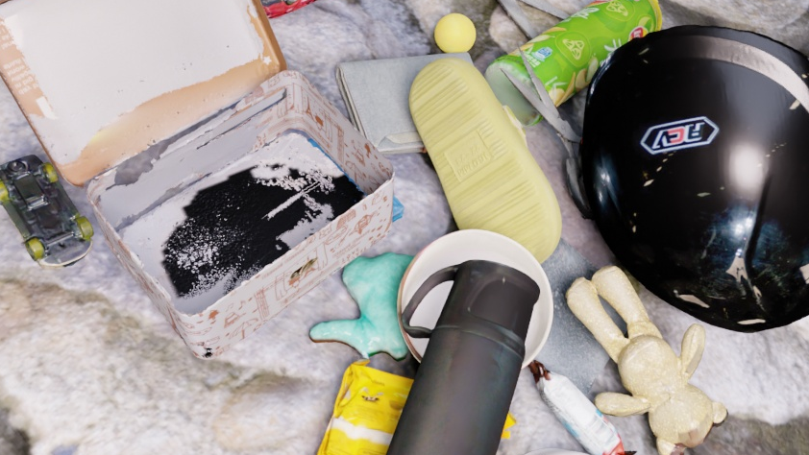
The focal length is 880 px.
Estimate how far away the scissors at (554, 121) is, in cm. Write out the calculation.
Edge pixels: (505, 65), (590, 217)
True size across the line of sight ≈ 15.7 cm
Apparent size = √((590 - 505)² + (217 - 65)²) = 174 px
Distance = focal length × true size / apparent size = 880 × 15.7 / 174 = 79.4 cm
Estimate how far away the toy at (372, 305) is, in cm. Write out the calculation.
Edge pixels: (363, 256), (363, 358)
True size across the line of sight ≈ 7.7 cm
Apparent size = 358 - 256 = 102 px
Distance = focal length × true size / apparent size = 880 × 7.7 / 102 = 66.4 cm
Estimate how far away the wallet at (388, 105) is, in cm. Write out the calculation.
Edge pixels: (343, 63), (470, 62)
True size across the line of sight ≈ 11.5 cm
Apparent size = √((470 - 343)² + (63 - 62)²) = 127 px
Distance = focal length × true size / apparent size = 880 × 11.5 / 127 = 79.7 cm
